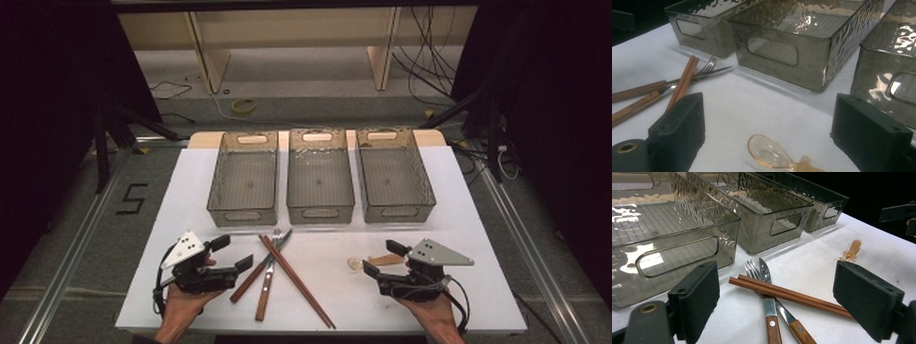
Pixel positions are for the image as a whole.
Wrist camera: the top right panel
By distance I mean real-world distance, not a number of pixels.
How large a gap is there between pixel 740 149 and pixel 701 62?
20.2cm

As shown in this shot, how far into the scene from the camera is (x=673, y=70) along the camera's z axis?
13.17 inches

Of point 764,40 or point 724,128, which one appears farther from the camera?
point 764,40

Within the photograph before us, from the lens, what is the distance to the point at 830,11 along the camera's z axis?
0.44 meters

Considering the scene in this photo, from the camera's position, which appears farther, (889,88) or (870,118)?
(889,88)

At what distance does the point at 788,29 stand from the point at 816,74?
198mm

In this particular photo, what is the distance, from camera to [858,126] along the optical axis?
7.7cm

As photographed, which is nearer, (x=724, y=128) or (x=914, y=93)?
(x=914, y=93)

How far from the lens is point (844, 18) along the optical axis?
421mm

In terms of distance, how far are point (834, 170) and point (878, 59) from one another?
10.7 centimetres

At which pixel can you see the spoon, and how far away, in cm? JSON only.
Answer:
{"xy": [802, 169], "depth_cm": 16.8}

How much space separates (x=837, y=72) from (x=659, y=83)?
0.26 meters

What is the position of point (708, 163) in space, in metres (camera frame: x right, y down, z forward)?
(-0.057, 0.079, 0.189)

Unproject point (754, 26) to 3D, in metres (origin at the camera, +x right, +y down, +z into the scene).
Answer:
(-0.013, -0.076, 0.251)

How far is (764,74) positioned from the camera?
296 mm

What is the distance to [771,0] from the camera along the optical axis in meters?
0.35

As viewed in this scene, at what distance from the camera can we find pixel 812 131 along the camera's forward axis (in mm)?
209

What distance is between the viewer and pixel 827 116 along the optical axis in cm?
22.3
